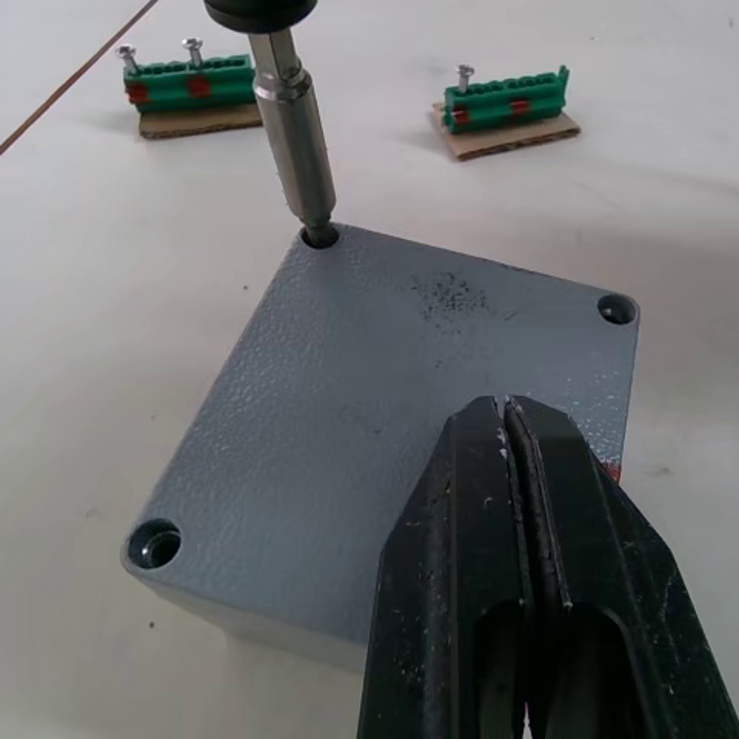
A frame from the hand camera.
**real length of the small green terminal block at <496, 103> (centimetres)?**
4.6 cm

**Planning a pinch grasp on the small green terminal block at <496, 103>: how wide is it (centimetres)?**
1.5 cm

